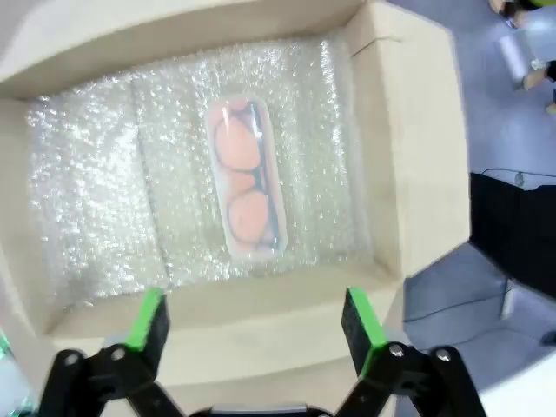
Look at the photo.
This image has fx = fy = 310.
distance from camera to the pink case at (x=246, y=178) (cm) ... 30
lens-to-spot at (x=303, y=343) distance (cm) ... 29
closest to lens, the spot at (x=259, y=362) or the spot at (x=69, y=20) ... spot at (x=69, y=20)
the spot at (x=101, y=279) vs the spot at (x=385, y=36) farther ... spot at (x=101, y=279)
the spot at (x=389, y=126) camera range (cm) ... 24
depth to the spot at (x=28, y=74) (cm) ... 20
